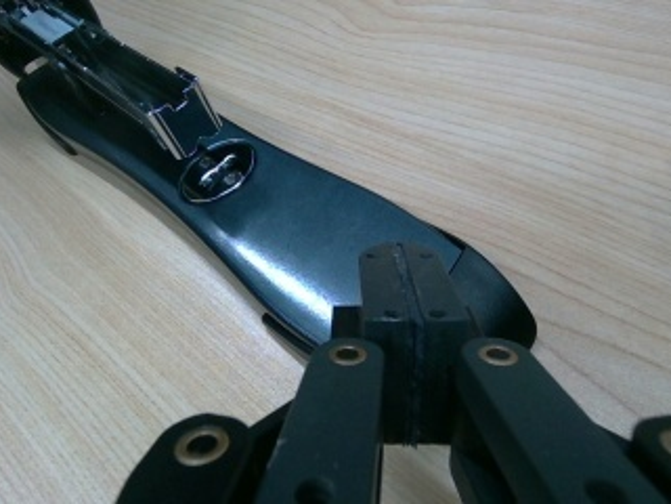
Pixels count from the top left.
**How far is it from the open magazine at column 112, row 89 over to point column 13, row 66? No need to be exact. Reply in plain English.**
I get 8 cm.

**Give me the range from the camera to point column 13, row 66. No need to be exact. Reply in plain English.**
Estimated at 19 cm.

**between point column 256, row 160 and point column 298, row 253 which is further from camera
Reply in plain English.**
Point column 256, row 160, I'd say.

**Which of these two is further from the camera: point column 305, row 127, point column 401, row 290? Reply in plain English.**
Farther: point column 305, row 127

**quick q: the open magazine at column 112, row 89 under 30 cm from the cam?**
yes

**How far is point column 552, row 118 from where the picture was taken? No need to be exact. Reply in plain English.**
Approximately 16 cm.

